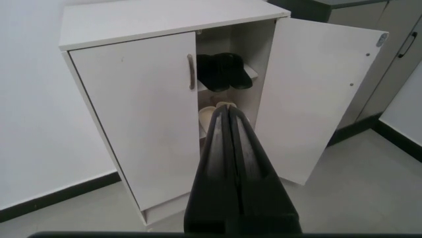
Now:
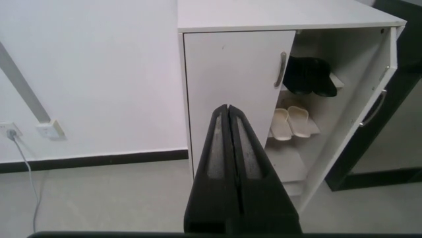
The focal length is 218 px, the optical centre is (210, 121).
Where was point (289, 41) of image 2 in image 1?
[191, 42]
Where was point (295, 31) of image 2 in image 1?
[195, 32]
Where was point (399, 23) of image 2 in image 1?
[285, 14]
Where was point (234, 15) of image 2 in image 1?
[127, 23]
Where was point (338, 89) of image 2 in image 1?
[253, 79]
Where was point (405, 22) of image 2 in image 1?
[289, 12]
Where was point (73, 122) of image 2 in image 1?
out of view
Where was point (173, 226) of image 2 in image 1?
out of view
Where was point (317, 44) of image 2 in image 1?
[229, 39]
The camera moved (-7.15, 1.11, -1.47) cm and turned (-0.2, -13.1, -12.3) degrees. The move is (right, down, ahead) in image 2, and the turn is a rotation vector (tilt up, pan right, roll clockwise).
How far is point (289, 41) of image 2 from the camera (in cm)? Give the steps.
In image 1: (191, 42)
Lens distortion: small
Without the rotation = (191, 42) rotated by (0.2, 13.1, 12.3) degrees = (258, 43)
Shift in x = 258 - 289 = -31 px
Pixels from centre = 258 - 210 = 48 px
Depth = (focal length * move right - pixels from centre * move ahead) / shift = (218 * (-7.15) - 48 * (-1.47)) / (-31) = (-1558.7 - (-70.56)) / (-31) = -1488.14 / (-31) = 48.0 cm
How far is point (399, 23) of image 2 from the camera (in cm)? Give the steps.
In image 1: (285, 14)
Lens distortion: small
Without the rotation = (285, 14) rotated by (0.2, 13.1, 12.3) degrees = (372, 26)
Shift in x = 372 - 399 = -27 px
Pixels from centre = 372 - 210 = 162 px
Depth = (focal length * move right - pixels from centre * move ahead) / shift = (218 * (-7.15) - 162 * (-1.47)) / (-27) = (-1558.7 - (-238.14)) / (-27) = -1320.56 / (-27) = 48.9 cm
